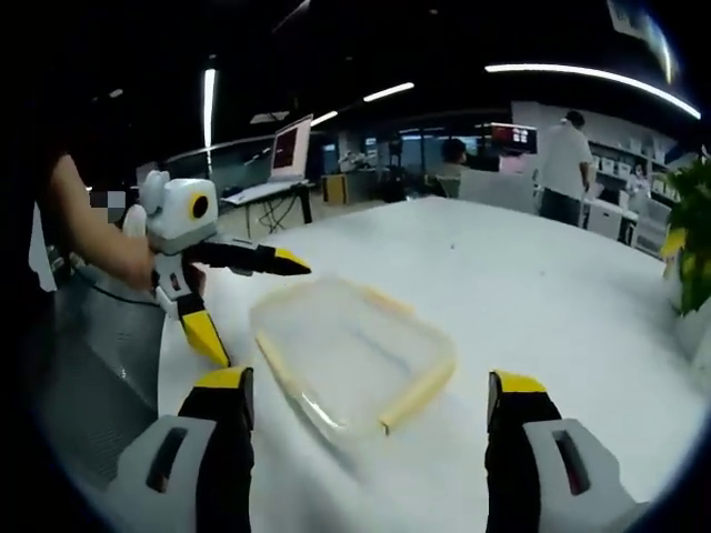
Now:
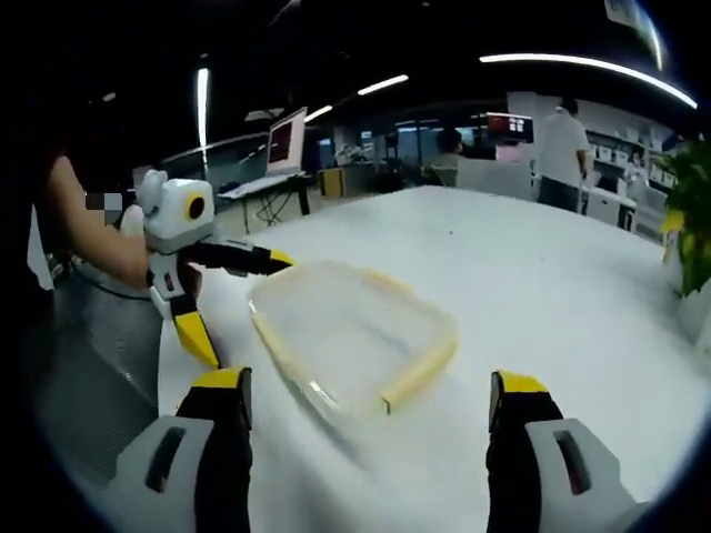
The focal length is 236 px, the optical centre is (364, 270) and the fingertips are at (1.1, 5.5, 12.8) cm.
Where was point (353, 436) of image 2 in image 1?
[353, 453]
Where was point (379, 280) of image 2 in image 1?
[380, 300]
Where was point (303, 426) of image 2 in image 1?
[304, 441]
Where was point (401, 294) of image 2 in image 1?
[402, 316]
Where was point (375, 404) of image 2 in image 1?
[374, 422]
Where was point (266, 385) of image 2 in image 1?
[268, 397]
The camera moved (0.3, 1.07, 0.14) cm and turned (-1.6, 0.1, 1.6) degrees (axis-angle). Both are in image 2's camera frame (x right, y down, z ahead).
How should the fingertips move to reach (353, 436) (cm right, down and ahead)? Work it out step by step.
In image 1: (353, 453)
Lens distortion: too large to triangulate
Depth by eye ≈ 14.5 cm
Right of the camera ≈ -0.8 cm
Down from the camera ≈ 12.5 cm
Offset = (right, down, depth) − fingertips = (-0.8, 12.5, 14.5) − (1.1, 5.5, 12.8) = (-1.9, 7.0, 1.7) cm
Between the fingers? no
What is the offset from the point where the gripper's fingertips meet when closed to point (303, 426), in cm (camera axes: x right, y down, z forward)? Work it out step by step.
In image 1: (304, 441)
Lens distortion: too large to triangulate
Depth by eye ≈ 15.4 cm
Right of the camera ≈ -4.8 cm
Down from the camera ≈ 12.5 cm
Offset = (right, down, depth) − fingertips = (-4.8, 12.5, 15.4) − (1.1, 5.5, 12.8) = (-5.9, 7.0, 2.6) cm
Between the fingers? no
